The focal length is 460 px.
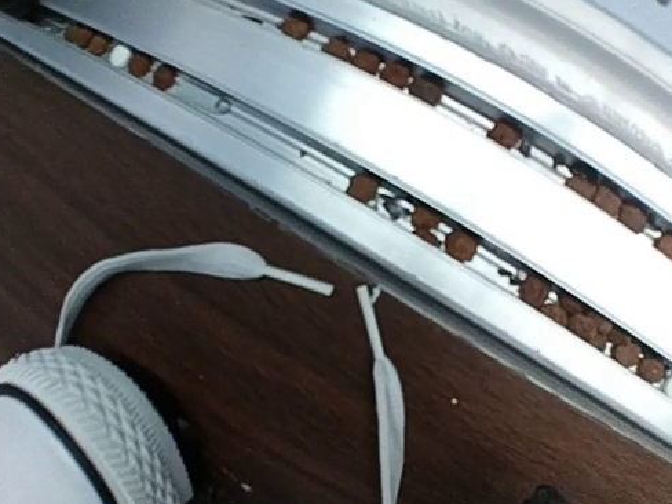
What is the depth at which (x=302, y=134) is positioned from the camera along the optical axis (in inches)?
4.61

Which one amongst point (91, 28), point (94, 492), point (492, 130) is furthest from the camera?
point (91, 28)

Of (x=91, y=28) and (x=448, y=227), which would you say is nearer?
(x=448, y=227)

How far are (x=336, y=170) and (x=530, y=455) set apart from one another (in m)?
0.09

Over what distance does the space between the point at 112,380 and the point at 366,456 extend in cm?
6.9

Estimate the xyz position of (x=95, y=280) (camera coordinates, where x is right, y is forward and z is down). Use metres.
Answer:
(-0.075, 0.132, 0.008)

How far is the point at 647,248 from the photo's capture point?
0.10 metres

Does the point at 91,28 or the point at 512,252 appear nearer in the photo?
the point at 512,252

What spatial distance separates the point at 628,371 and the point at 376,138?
88 mm

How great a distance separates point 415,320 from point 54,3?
0.570 ft

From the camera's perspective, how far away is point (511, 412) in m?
0.11

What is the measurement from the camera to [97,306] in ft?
0.44

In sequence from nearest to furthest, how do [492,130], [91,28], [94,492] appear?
[94,492], [492,130], [91,28]

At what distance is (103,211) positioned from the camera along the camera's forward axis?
0.13 m

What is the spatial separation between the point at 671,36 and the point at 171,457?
17.0cm

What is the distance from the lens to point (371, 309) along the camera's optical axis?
0.374ft

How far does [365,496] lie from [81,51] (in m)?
0.17

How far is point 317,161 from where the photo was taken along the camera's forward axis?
0.12 meters

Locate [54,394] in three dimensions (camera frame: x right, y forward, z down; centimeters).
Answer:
(-6.7, 9.2, 3.2)

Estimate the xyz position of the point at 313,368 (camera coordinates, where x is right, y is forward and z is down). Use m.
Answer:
(-0.006, 0.118, 0.030)

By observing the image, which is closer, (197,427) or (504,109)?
(504,109)

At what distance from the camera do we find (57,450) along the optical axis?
0.09 m

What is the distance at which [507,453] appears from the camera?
10.6 cm
